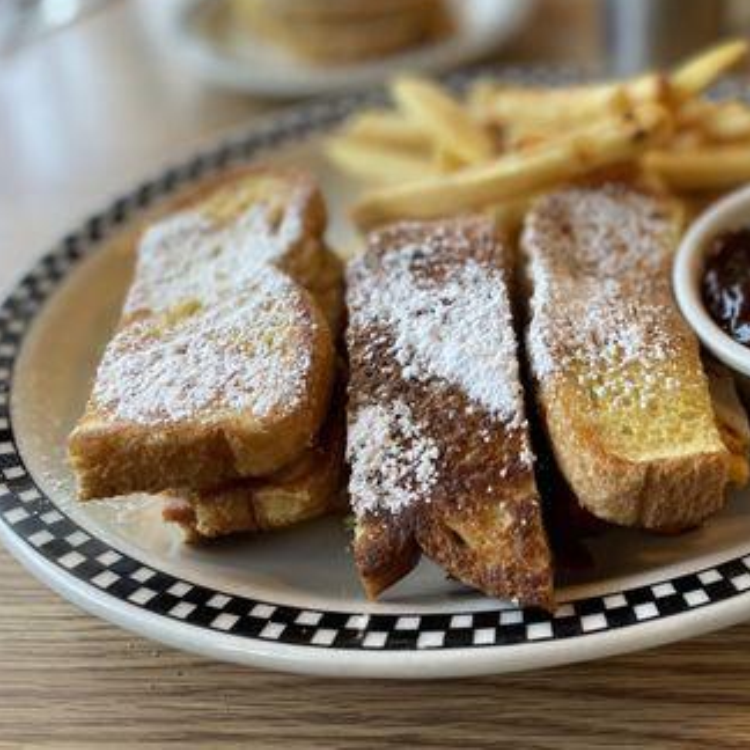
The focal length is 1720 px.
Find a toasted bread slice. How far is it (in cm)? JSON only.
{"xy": [443, 413], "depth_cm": 38.1}
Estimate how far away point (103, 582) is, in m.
0.373
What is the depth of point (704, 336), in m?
0.410
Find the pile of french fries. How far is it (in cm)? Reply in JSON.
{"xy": [582, 137], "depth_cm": 45.0}
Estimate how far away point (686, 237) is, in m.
0.437
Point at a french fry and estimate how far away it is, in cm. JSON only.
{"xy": [505, 177], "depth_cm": 44.6}
